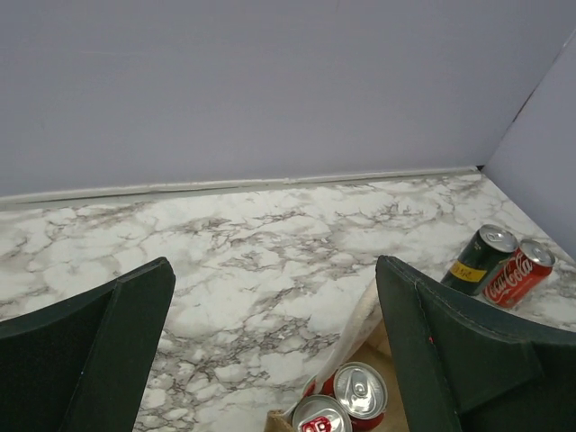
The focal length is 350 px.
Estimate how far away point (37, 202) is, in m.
0.587
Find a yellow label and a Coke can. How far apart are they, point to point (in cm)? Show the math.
Yellow label: at (463, 272), depth ≈ 52.6 cm
Coke can: at (319, 413), depth ≈ 30.1 cm
Offset across the image ≈ 25.0 cm
Depth offset = 52.6 - 30.1 = 22.5 cm
Distance = sqrt(offset across the image^2 + depth offset^2) = sqrt(25.0^2 + 22.5^2) = 33.6 cm
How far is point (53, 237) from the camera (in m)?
0.541
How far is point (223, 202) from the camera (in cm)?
66.1
